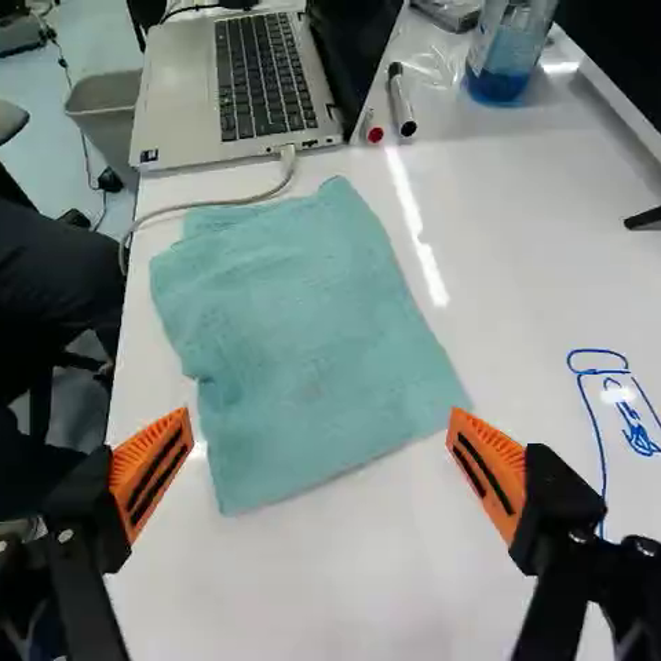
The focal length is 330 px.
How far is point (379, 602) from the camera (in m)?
0.182
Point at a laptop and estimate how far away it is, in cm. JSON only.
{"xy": [238, 86], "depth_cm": 38.6}
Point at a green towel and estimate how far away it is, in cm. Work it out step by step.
Pixel: (311, 354)
Edges: (185, 372), (412, 300)
Size in pixels = sqrt((412 - 185)**2 + (372 - 300)**2) = 238 px
Real size ~ 17.3 cm
Depth = focal length * real size / size in pixels = 330 * 17.3 / 238 = 24.0 cm
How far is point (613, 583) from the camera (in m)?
0.100
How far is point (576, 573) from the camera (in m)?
0.093
